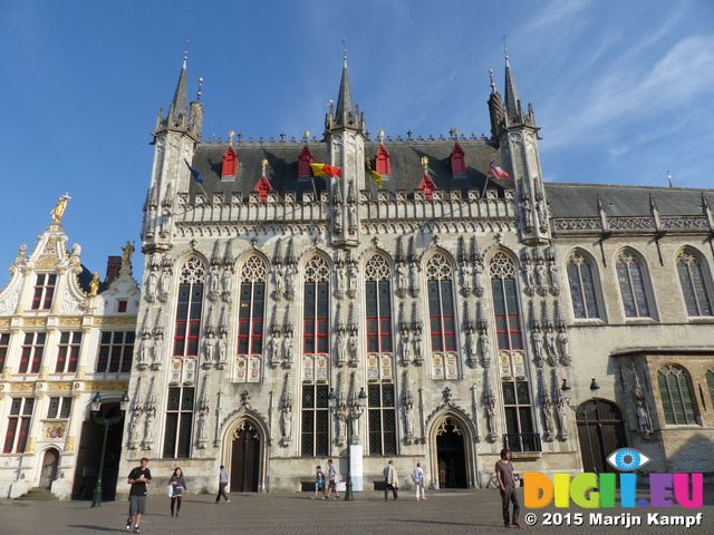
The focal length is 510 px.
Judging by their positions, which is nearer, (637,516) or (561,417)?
(637,516)

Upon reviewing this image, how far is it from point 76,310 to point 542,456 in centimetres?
2793

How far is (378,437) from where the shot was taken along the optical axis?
2675 cm

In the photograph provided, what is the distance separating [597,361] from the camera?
92.7 ft

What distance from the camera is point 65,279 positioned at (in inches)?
1237

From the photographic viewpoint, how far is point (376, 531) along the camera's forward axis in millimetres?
13367

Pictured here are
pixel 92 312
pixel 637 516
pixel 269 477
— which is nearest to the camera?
pixel 637 516

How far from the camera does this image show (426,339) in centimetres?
2839

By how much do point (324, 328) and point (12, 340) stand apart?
60.3 ft

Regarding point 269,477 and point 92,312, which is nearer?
point 269,477

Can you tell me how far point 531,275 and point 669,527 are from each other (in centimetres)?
1829

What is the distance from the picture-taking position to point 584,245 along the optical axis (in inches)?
1224

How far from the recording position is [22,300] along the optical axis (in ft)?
101

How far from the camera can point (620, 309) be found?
1166 inches

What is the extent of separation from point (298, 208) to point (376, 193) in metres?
5.25

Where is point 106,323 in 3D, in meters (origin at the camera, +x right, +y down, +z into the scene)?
(-15.10, 3.40, 30.53)

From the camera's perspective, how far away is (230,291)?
29172mm

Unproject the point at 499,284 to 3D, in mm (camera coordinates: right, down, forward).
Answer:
(8361, 1016, 29766)

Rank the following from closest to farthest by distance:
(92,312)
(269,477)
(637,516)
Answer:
1. (637,516)
2. (269,477)
3. (92,312)

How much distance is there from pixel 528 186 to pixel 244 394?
20.9m

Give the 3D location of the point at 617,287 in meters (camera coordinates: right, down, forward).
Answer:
(15.53, 1.16, 30.19)

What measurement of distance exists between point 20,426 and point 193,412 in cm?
1034
